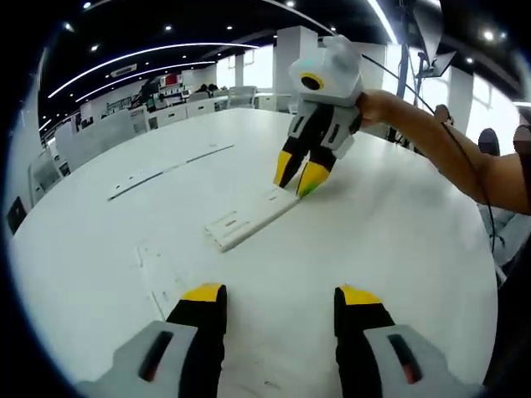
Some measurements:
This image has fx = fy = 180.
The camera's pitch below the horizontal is 36 degrees.
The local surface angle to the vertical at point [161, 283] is 90 degrees.
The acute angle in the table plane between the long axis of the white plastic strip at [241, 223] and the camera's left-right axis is 43 degrees.
